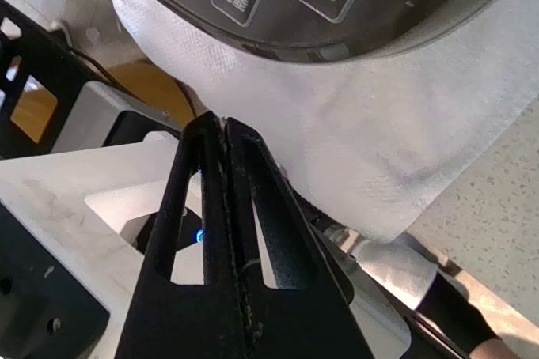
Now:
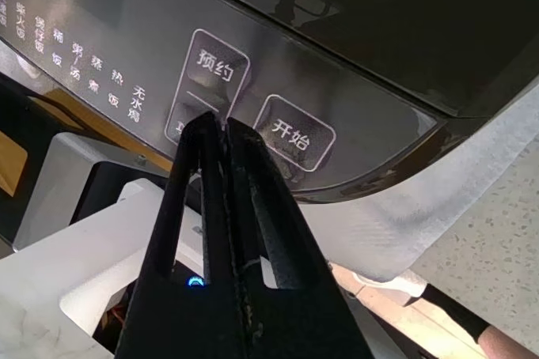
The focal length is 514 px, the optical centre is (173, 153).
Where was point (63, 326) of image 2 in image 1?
[87, 214]
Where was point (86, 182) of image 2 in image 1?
[114, 124]
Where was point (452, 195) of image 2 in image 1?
[457, 151]
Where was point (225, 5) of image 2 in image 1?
out of view
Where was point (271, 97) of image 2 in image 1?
out of view
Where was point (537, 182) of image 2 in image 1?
[538, 141]
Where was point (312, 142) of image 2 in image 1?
out of view
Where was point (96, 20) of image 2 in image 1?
out of view
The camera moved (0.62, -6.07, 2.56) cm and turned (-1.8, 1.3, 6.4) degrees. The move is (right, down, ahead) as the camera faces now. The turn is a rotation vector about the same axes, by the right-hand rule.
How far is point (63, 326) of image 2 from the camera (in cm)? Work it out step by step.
In image 1: (87, 214)
Lens distortion: small
With the camera's turn undone = (87, 214) rotated by (1.8, -1.3, -6.4) degrees = (82, 208)
Parallax in y = 208 - 326 = -118 px
Pixels from centre = 208 - 153 = 55 px
Depth = (focal length * move down - pixels from centre * move ahead) / parallax = (514 * (-6.07) - 55 * 2.56) / (-118) = (-3119.98 - 140.8) / (-118) = -3260.78 / (-118) = 27.6 cm
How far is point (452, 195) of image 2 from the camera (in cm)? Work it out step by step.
In image 1: (457, 151)
Lens distortion: small
With the camera's turn undone = (457, 151) rotated by (1.8, -1.3, -6.4) degrees = (440, 104)
Parallax in y = 104 - 195 = -91 px
Pixels from centre = 104 - 153 = -49 px
Depth = (focal length * move down - pixels from centre * move ahead) / parallax = (514 * (-6.07) - (-49) * 2.56) / (-91) = (-3119.98 - (-125.44)) / (-91) = -2994.54 / (-91) = 32.9 cm
